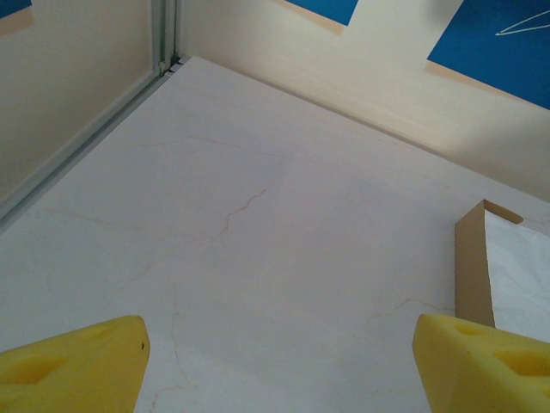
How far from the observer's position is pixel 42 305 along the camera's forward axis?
0.279 m

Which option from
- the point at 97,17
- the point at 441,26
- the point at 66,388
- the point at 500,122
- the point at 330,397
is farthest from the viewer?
the point at 500,122

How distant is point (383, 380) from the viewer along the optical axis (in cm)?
31.2

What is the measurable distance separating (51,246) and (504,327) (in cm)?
44.3

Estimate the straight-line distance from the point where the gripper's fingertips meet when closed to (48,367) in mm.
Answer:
55

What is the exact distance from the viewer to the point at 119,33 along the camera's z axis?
1.503ft

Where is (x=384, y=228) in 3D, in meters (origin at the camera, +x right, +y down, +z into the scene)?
(0.140, 0.029, 0.433)

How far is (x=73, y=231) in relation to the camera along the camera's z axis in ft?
1.065

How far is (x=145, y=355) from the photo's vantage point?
0.308ft

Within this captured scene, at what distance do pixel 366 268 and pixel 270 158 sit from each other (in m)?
0.190

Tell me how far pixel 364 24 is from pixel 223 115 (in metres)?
0.240

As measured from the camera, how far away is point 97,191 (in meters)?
0.359

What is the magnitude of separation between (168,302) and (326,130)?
1.155 feet

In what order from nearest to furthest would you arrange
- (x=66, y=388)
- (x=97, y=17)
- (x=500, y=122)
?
1. (x=66, y=388)
2. (x=97, y=17)
3. (x=500, y=122)

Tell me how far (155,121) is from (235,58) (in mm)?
203

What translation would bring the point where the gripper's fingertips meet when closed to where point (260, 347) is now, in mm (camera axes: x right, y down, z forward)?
(-15, 92, 210)

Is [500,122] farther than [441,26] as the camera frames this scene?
Yes

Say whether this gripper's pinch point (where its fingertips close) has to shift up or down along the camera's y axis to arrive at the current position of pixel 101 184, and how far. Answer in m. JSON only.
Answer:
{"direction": "up", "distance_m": 0.058}

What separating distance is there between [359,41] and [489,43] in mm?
172

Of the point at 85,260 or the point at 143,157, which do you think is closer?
the point at 85,260

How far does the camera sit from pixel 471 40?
45.3 centimetres

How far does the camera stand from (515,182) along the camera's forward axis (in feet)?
1.897

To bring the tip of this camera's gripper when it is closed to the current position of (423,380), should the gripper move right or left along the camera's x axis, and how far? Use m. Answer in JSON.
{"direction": "right", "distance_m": 0.038}

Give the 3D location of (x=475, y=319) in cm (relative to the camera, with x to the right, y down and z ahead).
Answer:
(20.7, 11.7, 34.5)

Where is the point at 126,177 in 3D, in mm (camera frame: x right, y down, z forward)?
(-168, -32, 380)

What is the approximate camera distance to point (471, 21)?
43.9 cm

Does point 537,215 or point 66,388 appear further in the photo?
point 537,215
